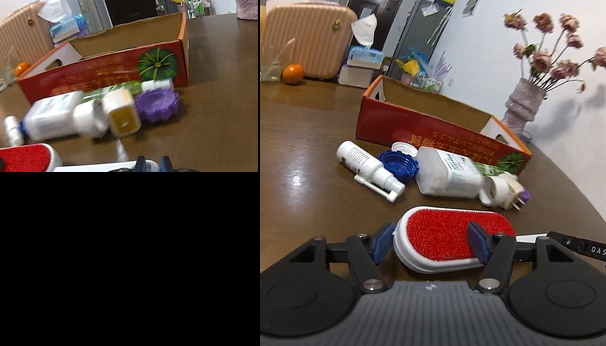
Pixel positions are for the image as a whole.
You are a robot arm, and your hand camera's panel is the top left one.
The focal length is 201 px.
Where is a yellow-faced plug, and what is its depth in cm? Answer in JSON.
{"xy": [122, 117], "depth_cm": 21.5}
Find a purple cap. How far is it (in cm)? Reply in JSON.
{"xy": [157, 105], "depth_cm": 23.0}
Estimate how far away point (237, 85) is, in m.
0.26
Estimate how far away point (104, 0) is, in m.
4.14
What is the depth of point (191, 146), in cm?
19.5
